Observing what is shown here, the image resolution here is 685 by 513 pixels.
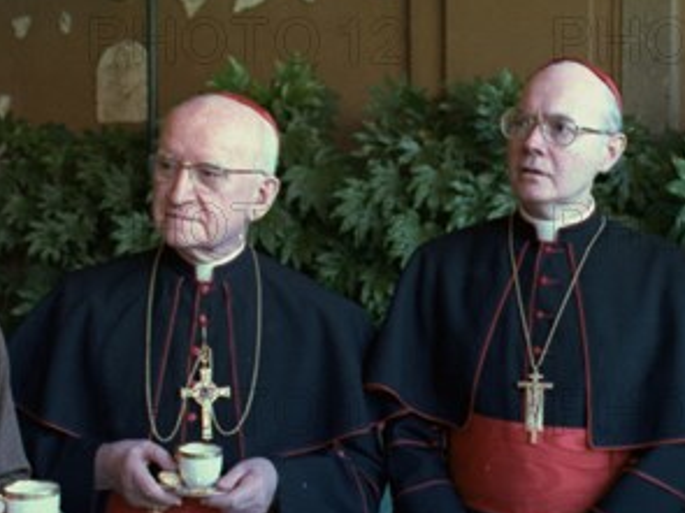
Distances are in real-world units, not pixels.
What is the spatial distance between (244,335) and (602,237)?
809 millimetres

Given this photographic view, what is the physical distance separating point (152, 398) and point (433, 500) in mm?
633

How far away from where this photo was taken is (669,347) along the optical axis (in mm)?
2651

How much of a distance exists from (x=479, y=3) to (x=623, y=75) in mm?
876

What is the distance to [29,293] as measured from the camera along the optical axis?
6.89 meters

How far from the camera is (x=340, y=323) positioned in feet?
9.18

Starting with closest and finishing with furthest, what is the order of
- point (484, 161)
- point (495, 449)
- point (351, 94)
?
point (495, 449) < point (484, 161) < point (351, 94)

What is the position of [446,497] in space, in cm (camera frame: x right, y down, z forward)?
(22, 50, 261)

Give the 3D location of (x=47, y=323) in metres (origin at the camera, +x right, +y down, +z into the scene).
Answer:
(-0.67, 0.15, 2.83)

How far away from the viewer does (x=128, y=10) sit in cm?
809

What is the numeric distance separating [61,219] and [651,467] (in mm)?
4902

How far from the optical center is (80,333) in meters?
2.77

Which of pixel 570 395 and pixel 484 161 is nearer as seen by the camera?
pixel 570 395

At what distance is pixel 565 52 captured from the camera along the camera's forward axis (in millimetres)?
6290

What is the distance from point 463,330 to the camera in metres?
2.73

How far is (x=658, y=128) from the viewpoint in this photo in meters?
6.05

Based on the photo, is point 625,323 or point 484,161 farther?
point 484,161

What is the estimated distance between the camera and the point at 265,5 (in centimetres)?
752

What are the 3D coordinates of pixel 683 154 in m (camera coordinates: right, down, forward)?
(1.46, -0.43, 5.42)

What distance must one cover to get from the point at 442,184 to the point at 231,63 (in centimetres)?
141

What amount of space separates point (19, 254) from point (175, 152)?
530 cm

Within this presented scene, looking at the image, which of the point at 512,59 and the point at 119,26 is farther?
the point at 119,26

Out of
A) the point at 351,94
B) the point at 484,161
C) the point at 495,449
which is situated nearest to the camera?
the point at 495,449
